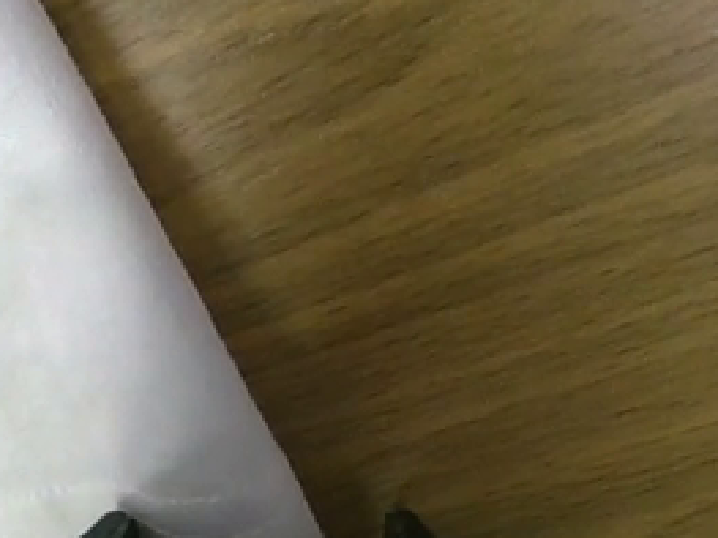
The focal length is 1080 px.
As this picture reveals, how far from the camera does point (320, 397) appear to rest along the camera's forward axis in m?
0.138

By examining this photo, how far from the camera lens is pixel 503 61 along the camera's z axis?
0.115 m

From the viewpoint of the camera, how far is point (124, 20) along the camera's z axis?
0.117 metres

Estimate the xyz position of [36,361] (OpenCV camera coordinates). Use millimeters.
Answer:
(-42, 12, 138)

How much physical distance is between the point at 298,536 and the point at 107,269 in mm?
44

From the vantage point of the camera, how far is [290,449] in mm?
142

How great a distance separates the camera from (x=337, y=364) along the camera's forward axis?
13.5 cm

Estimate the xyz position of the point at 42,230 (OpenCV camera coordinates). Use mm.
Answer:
(-38, -5, 129)

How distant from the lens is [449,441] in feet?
0.457

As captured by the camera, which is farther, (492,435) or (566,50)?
(492,435)

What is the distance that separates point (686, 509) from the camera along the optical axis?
140 mm

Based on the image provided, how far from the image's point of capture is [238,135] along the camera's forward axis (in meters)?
0.122

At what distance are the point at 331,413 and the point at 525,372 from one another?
0.025 meters

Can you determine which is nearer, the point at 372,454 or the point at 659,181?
the point at 659,181

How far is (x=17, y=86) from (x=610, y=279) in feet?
0.231

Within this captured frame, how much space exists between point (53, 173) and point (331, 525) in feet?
0.201

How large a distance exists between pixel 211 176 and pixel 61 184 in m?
0.018

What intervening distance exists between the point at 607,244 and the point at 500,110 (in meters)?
0.020

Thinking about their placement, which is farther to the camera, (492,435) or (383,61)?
(492,435)

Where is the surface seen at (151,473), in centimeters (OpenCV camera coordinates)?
(-2.8, 2.8, 14.1)

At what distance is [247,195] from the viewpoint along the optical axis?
0.125 metres
